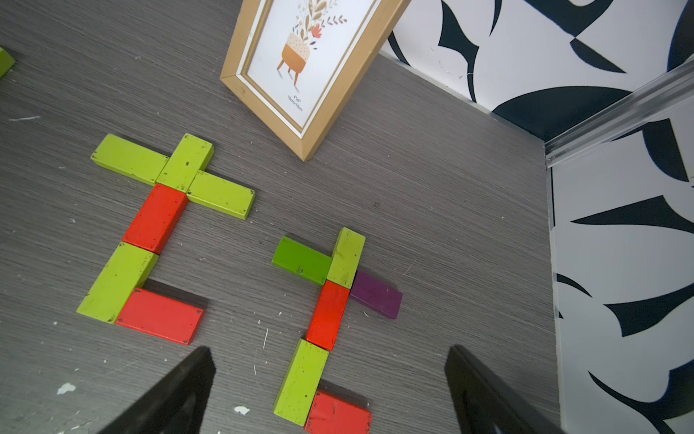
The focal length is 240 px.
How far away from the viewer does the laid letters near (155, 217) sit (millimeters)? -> 229 mm.
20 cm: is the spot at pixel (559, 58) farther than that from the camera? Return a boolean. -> True
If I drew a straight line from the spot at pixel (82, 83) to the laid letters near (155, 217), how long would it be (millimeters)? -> 186 mm.
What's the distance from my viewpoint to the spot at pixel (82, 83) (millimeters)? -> 271 mm.
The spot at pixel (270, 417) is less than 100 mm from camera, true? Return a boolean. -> False
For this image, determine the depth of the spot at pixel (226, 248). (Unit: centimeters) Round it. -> 25 cm.
